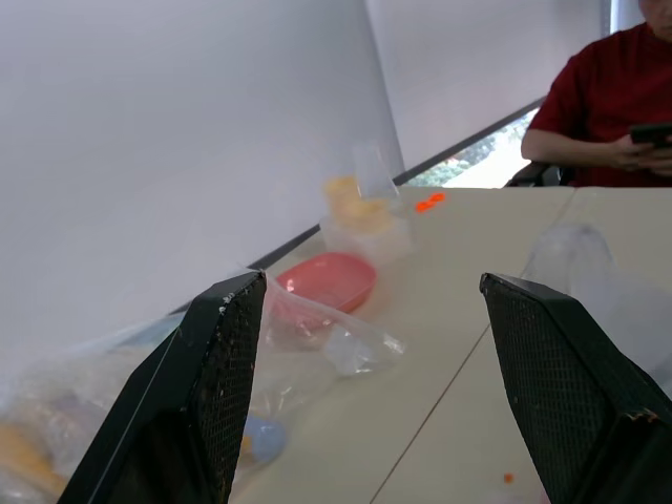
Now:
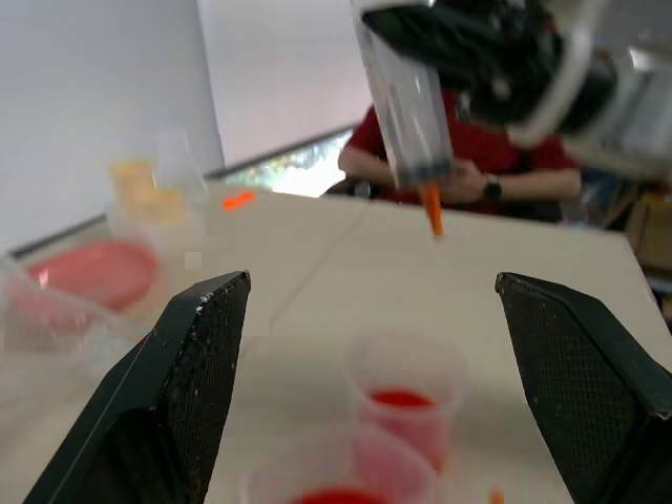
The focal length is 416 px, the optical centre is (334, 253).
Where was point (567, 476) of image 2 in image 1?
on the gripper
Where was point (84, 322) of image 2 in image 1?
[330, 325]
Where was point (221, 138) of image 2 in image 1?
[400, 143]
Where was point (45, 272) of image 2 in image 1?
[291, 281]
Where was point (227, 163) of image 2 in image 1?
[407, 166]
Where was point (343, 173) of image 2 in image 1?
[528, 161]
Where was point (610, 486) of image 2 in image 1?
on the gripper
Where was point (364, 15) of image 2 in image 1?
out of view
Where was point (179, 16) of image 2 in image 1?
[356, 37]
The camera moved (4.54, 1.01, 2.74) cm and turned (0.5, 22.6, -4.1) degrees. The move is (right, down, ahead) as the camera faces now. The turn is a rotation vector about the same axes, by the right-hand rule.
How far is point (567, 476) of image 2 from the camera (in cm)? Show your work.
Match in image 1: it moves with the camera, so can't triangulate
Depth by eye ≈ 7.1 cm
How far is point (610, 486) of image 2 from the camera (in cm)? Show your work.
Match in image 1: it moves with the camera, so can't triangulate
Depth by eye ≈ 6.3 cm
